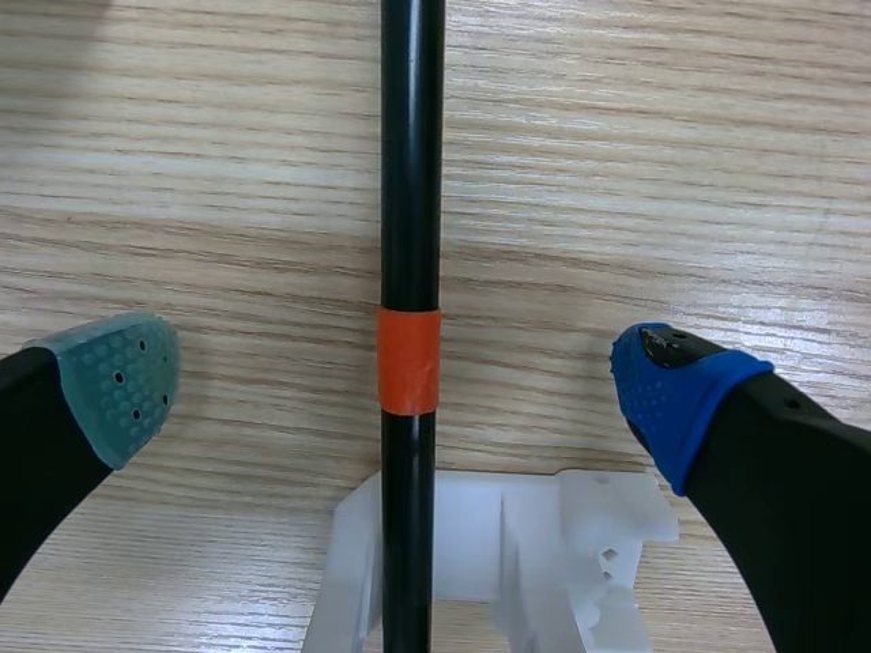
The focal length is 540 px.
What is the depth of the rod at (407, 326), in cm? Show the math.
Real span ≈ 1.0 cm
Edges: (378, 326), (438, 326)
Apparent span = 438 − 378 = 60 px
Depth = focal length × real span / apparent span = 540 × 1.0 / 60 = 9.0 cm
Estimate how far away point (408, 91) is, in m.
0.082
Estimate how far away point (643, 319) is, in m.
0.133
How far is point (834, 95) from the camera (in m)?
0.116
